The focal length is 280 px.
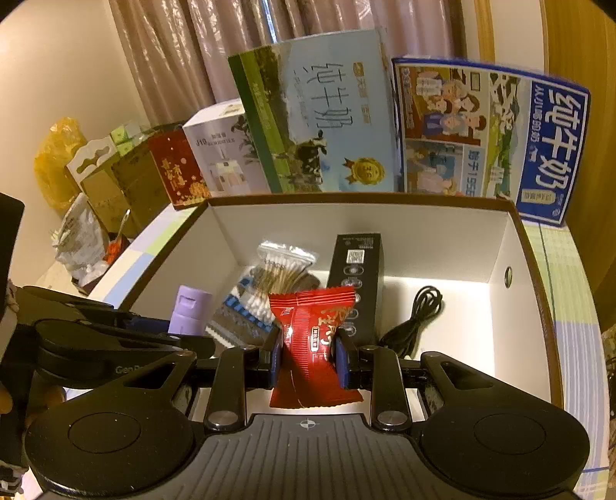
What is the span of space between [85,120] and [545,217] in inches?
80.27

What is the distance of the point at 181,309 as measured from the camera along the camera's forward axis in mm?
204

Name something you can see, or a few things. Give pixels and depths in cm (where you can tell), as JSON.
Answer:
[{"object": "coiled black cable", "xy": [416, 319]}, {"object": "red snack packet", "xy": [311, 338], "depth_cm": 12.8}]

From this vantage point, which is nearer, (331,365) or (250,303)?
(331,365)

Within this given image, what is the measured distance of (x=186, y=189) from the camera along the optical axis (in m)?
0.531

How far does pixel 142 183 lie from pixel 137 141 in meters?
0.269

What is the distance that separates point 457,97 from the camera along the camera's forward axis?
11.20 inches

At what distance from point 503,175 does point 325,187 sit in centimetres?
27.0

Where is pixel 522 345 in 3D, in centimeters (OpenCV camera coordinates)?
(16.4, 6.1, 16.9)

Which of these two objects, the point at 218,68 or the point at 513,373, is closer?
the point at 513,373

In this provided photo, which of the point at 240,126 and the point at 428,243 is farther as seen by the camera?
the point at 240,126

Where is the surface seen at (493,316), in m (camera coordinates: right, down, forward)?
(0.197, 0.054, 0.257)

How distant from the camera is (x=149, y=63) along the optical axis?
1.239m

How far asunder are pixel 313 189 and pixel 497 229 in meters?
0.278

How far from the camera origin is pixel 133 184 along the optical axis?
3.257ft

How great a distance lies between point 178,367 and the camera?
0.077 m

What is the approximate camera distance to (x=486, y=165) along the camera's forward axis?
1.077ft

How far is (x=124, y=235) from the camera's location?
3.454 ft
